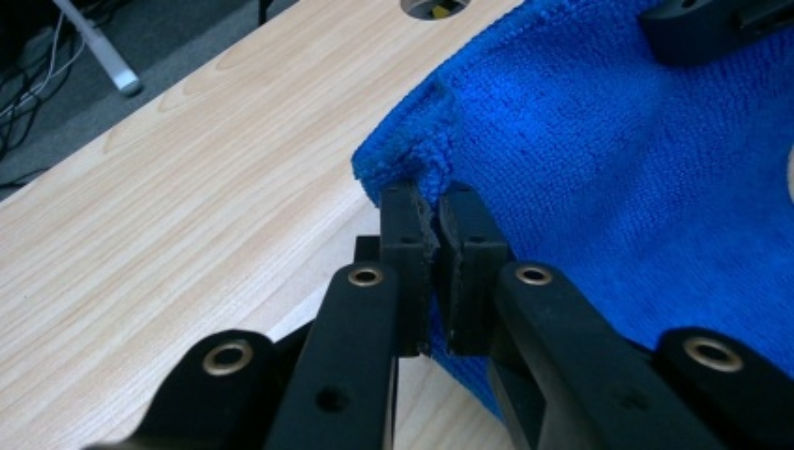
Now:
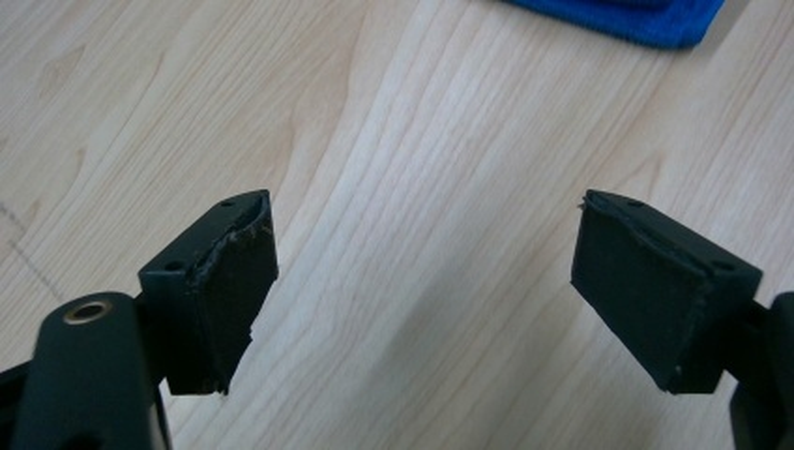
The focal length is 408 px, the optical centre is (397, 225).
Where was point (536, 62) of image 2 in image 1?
out of view
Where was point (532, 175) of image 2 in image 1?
out of view
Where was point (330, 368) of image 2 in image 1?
out of view
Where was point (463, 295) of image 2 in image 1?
out of view
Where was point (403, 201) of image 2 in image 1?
out of view
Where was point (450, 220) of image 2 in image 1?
out of view
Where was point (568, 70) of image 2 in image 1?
out of view
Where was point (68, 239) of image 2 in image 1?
out of view
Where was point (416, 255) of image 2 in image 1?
out of view
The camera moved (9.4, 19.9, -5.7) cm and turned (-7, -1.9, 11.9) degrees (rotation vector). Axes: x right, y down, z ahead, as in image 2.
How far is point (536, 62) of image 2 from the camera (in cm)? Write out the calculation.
Same point in image 1: out of view, so can't triangulate
Depth by eye ≈ 15.5 cm
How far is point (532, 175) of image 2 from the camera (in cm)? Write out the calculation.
Same point in image 1: out of view, so can't triangulate
Depth by eye ≈ 14.1 cm
